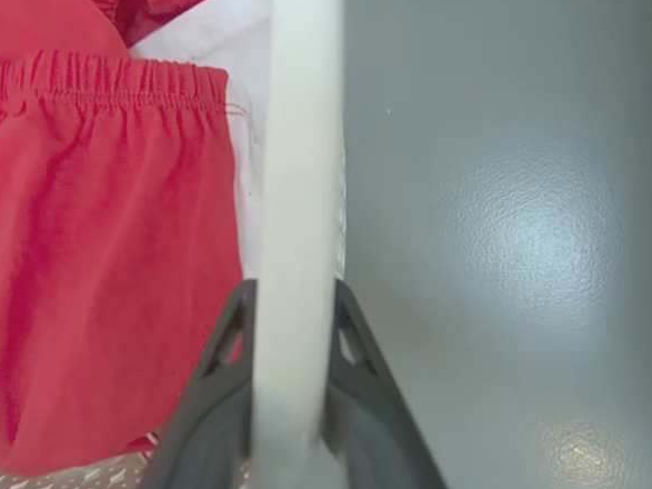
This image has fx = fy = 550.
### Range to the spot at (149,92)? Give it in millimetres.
189 mm

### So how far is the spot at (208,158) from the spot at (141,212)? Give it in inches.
1.2 in

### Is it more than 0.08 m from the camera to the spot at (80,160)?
yes

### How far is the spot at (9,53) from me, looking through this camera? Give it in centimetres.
19.4 cm

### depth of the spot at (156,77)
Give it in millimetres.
189 mm

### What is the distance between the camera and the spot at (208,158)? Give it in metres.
0.189 m

